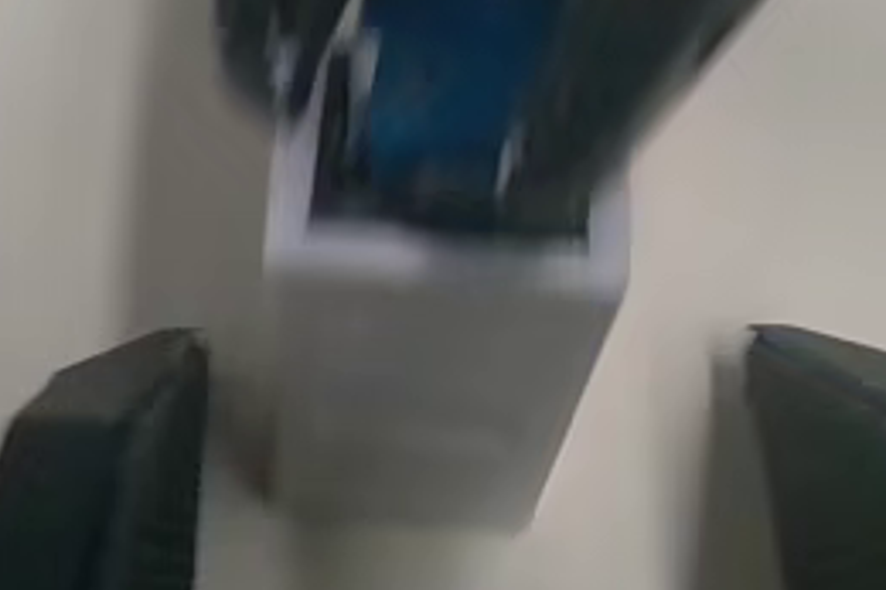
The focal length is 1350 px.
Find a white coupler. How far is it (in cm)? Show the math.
Position in the image: (437, 346)
Endpoints: (267, 317), (594, 366)
Size in the image = √((594 − 267)² + (366 − 317)²) = 331 px
Real size ≈ 1.9 cm
Depth = focal length × real size / size in the image = 1350 × 1.9 / 331 = 7.7 cm
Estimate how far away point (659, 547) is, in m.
0.098
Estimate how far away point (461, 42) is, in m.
0.068
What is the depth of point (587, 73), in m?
0.066
